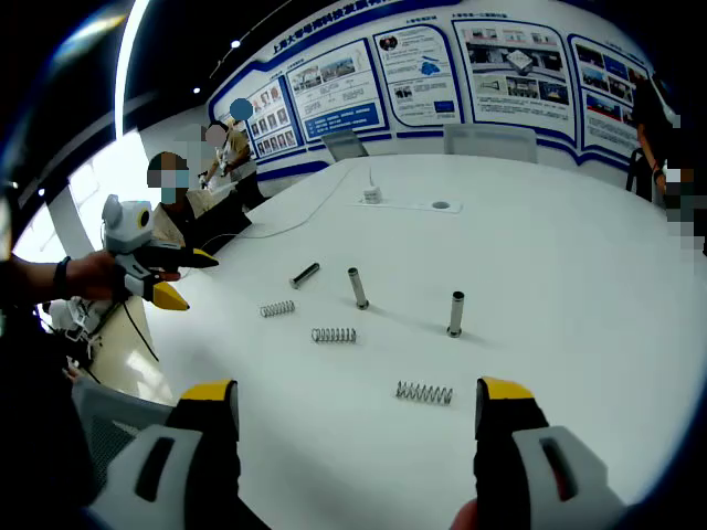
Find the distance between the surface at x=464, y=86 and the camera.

about 1.31 meters

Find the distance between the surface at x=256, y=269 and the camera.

about 0.43 meters

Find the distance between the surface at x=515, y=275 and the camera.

about 0.27 meters

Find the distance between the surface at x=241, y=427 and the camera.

about 0.19 meters

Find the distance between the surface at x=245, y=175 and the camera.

about 2.02 meters

